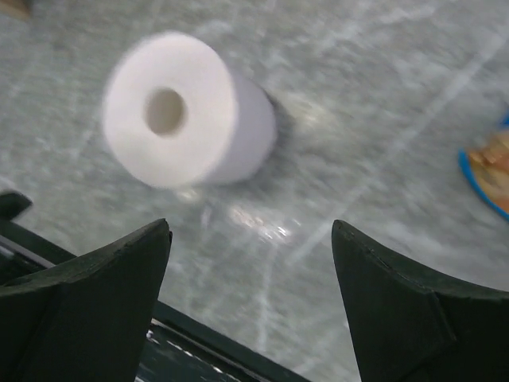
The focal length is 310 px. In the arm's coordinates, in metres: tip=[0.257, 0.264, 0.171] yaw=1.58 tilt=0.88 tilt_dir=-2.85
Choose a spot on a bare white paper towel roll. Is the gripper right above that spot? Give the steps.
Bare white paper towel roll: at (186, 122)
Going straight down, the gripper lands at: (311, 202)
Gap right in the image ~ -0.069 m
Gap up in the image ~ 0.063 m
Image right, in the arm's axes = (cos(yaw), sin(yaw)) = (cos(1.58), sin(1.58)) = (-0.009, 1.000)
Image up, in the arm's axes = (-sin(yaw), cos(yaw)) = (-1.000, -0.009)
Move = gap right * image right + gap up * image up = -0.069 * (-0.009, 1.000) + 0.063 * (-1.000, -0.009) = (-0.062, -0.070) m
Goal = tip + move = (0.257, 0.264) + (-0.062, -0.070) = (0.195, 0.194) m
Distance to move = sqrt((-0.062)**2 + (-0.070)**2) = 0.094 m
Lined up (within 0.02 m)? 0.094 >= 0.02, so no
